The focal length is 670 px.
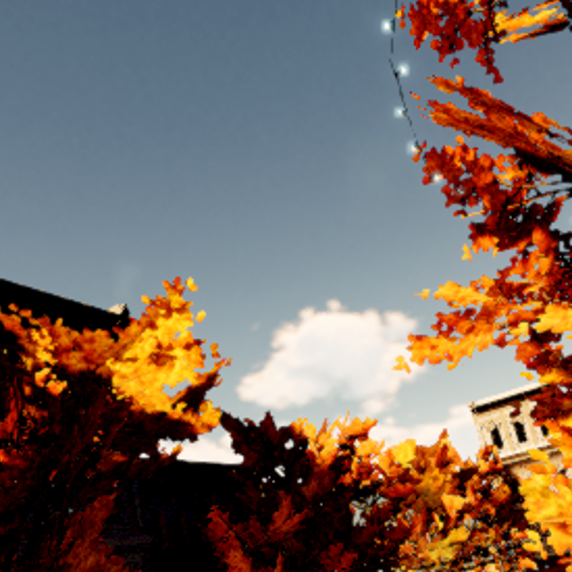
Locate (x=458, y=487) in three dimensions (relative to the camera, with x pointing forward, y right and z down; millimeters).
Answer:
(27010, 7322, 8636)

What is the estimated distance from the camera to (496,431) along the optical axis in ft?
143

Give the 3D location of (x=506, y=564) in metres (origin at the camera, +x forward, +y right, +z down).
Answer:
(38.51, 13.64, 17.29)

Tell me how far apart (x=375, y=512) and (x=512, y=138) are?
54.1 feet

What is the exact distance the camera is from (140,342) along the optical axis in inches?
393

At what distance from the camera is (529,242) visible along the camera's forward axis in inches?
359

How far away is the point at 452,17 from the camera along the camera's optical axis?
9.00 meters

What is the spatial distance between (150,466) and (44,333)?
4.19 metres

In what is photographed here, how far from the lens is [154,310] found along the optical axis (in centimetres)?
971

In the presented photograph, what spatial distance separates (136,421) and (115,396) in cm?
111

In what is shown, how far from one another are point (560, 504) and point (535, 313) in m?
2.14

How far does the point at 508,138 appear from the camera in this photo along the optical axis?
334 inches

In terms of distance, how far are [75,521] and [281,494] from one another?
6.33 m

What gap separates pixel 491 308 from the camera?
7.84 m

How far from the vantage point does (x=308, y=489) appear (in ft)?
57.3

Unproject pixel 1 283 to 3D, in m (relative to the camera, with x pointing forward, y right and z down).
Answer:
(17.29, -7.22, 0.09)

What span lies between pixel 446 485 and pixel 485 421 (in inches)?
809

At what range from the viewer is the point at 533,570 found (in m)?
38.2
